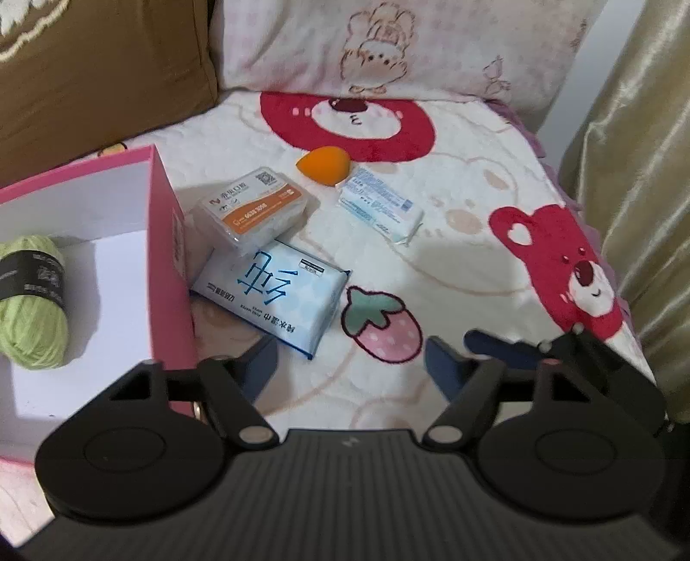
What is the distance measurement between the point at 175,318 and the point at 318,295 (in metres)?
0.122

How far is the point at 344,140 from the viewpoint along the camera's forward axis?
358 mm

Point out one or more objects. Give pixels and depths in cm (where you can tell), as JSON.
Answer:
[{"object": "pink pillow", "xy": [388, 43], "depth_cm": 33.4}, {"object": "brown pillow", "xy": [99, 64]}, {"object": "small blue-white pack", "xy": [380, 207], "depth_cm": 31.3}, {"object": "orange-labelled tissue pack", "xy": [255, 212], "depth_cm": 25.1}, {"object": "orange sponge", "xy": [324, 164], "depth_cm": 30.5}, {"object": "pink box", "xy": [168, 268], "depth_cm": 19.2}]

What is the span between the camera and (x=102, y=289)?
0.770 feet

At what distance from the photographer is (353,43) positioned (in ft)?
1.056

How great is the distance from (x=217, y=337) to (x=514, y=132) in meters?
0.503

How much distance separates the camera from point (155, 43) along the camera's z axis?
21.5 centimetres

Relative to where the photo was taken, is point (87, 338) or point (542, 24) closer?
point (87, 338)

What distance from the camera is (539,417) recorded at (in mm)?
59

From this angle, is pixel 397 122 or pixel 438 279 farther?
pixel 397 122

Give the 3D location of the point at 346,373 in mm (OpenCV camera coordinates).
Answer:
(-2, 90, 265)

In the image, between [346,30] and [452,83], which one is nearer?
[346,30]

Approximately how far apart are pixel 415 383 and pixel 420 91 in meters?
0.393

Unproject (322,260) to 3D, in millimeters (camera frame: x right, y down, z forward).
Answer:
(-24, -8, 301)

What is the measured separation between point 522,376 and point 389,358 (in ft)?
0.664

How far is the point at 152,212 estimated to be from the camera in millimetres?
169

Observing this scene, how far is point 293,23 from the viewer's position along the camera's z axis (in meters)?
0.276

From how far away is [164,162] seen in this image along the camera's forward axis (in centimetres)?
29.7
